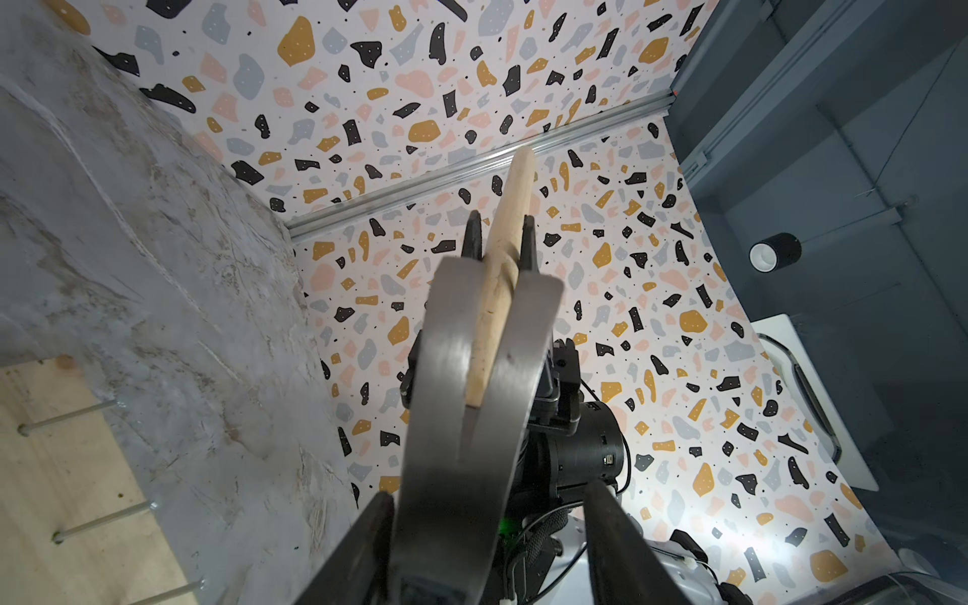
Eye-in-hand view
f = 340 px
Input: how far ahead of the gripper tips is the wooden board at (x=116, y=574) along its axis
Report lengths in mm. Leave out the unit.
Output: 42
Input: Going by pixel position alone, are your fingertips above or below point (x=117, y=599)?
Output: above
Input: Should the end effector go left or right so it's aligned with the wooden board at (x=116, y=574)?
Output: left
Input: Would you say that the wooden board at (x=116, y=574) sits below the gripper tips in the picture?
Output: yes
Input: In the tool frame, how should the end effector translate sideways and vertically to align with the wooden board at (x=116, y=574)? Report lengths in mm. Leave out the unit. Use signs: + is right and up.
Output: -195, -111
